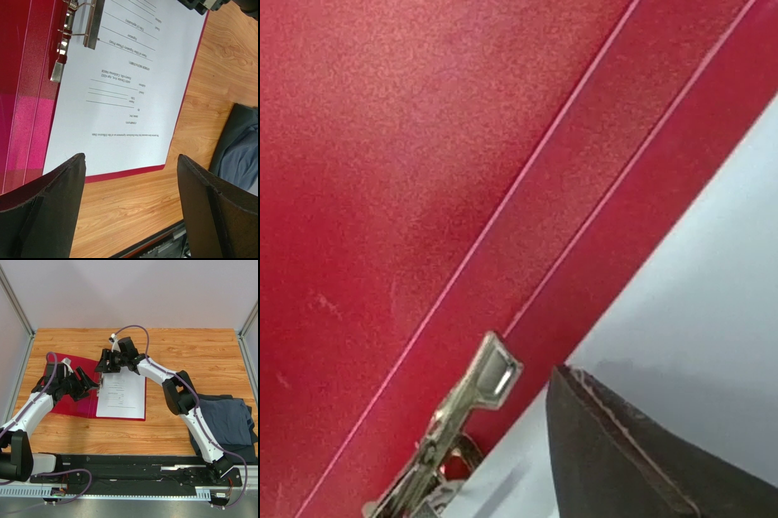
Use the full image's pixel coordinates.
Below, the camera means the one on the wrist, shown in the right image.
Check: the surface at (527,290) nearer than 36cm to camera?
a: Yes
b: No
a: Yes
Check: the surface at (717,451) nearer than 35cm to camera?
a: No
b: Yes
b: Yes
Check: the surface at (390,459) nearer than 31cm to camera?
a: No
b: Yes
b: Yes
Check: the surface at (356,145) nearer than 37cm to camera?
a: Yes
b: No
a: Yes
